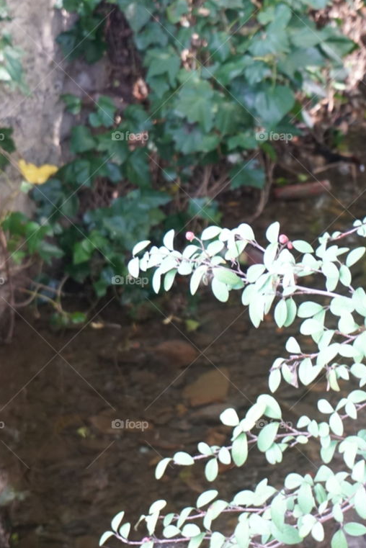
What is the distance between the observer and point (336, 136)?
4.30 m

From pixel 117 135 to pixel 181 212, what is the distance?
395 millimetres

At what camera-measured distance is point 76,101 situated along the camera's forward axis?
3.35m

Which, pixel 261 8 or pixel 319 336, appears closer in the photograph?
pixel 319 336

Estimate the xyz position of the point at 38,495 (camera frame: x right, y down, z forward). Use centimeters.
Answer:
(-43, 67, 264)

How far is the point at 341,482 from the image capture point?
1.01m

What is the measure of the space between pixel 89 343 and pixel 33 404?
0.36 m

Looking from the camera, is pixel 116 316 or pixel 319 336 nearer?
pixel 319 336

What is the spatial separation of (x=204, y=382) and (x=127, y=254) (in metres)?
0.61

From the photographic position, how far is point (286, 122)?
10.9 feet

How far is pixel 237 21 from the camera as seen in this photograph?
3.29 m

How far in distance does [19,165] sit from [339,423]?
247cm

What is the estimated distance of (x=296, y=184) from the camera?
13.3ft

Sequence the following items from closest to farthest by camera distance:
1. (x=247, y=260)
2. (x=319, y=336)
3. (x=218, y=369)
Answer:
(x=319, y=336), (x=218, y=369), (x=247, y=260)

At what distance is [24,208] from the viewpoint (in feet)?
11.0

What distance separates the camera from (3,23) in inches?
121

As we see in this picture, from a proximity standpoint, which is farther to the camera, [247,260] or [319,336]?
[247,260]

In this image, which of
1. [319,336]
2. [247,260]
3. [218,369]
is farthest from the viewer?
[247,260]

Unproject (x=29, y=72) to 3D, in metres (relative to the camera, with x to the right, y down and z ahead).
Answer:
(-0.59, -0.78, 3.29)

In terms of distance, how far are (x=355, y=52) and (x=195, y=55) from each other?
129cm

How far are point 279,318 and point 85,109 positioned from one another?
2638mm

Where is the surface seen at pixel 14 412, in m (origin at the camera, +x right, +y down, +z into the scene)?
(-0.57, 0.47, 2.97)

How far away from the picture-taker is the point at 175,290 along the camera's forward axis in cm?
347
